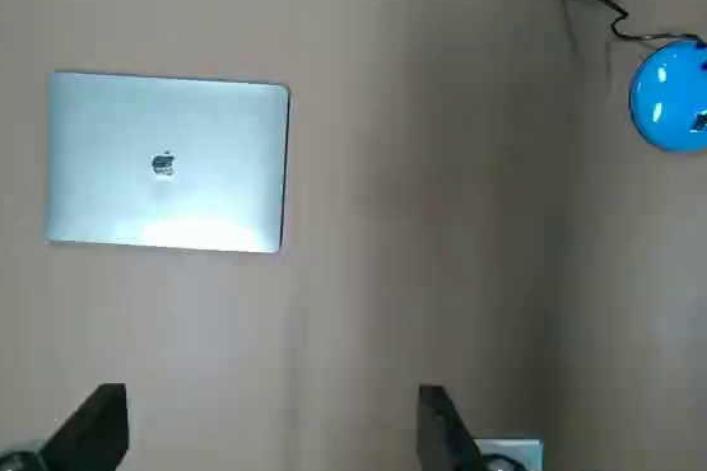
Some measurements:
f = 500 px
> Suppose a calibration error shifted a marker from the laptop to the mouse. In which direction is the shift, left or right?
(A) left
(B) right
B
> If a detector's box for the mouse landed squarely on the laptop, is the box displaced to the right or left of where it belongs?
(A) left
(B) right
A
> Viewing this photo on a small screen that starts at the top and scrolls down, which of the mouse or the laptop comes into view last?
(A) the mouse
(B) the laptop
B
